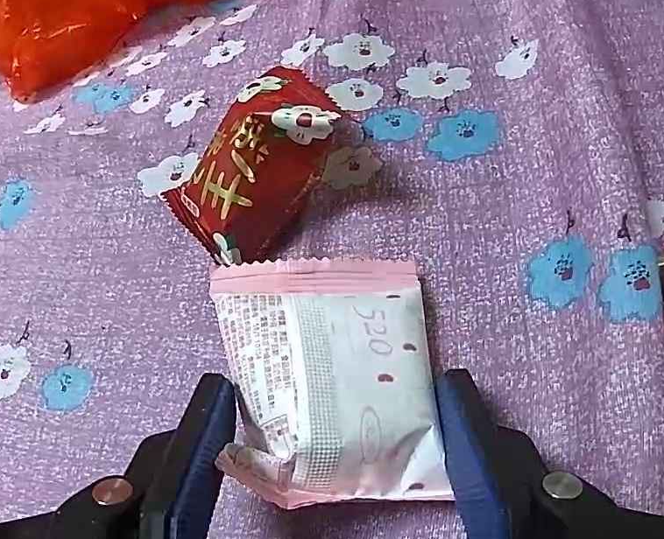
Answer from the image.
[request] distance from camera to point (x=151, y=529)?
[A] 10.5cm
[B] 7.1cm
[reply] [B] 7.1cm
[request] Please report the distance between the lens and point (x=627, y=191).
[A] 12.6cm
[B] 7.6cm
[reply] [A] 12.6cm
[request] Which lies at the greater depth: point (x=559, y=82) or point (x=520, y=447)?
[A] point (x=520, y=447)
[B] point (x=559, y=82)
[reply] [B] point (x=559, y=82)
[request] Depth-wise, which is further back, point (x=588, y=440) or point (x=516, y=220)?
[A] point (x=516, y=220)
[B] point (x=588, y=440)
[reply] [A] point (x=516, y=220)
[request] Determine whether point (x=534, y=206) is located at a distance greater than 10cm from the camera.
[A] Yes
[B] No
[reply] [A] Yes
